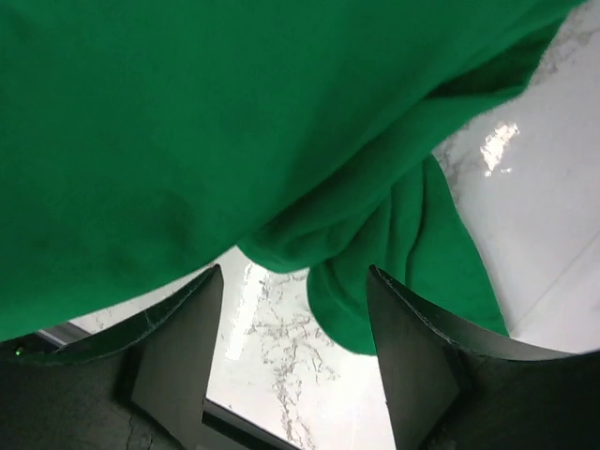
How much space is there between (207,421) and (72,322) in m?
0.151

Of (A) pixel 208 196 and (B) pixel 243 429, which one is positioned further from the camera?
(B) pixel 243 429

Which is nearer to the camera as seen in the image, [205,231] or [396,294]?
[396,294]

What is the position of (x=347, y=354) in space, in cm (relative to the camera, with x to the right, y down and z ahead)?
(3.1, 8.2, 23.3)

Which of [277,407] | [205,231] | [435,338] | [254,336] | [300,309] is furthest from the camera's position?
[277,407]

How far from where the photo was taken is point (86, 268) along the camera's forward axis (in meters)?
0.129

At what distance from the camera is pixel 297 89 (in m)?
0.110

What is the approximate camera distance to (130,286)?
135 millimetres

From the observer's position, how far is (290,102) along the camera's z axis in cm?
11.1

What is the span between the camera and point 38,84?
10.9 cm

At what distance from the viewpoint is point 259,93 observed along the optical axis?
11.0 centimetres

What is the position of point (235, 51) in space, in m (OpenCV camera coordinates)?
(-0.018, -0.051, 0.105)

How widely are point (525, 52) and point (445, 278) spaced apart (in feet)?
0.324

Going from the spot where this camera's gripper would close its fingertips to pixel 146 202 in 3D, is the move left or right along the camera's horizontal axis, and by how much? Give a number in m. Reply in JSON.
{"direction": "left", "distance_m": 0.050}

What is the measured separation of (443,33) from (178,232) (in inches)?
4.12

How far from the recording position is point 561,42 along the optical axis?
132 millimetres

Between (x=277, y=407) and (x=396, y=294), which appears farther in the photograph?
(x=277, y=407)

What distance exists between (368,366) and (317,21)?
0.653ft

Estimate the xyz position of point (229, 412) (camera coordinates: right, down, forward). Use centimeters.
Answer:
(-5.8, 15.8, 30.7)

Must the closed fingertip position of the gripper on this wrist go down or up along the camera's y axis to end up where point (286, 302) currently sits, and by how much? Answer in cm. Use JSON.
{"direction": "down", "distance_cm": 2.7}

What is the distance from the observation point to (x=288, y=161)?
0.121 meters

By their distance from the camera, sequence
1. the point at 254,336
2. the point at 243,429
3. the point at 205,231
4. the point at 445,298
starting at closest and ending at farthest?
the point at 205,231 < the point at 445,298 < the point at 254,336 < the point at 243,429

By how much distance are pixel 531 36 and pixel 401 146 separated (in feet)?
0.188

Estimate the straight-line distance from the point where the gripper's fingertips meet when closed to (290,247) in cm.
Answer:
1.2

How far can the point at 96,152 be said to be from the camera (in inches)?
4.59

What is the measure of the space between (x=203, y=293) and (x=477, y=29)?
113 mm

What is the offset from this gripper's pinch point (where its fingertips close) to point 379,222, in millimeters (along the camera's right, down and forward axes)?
(38, -22, 13)
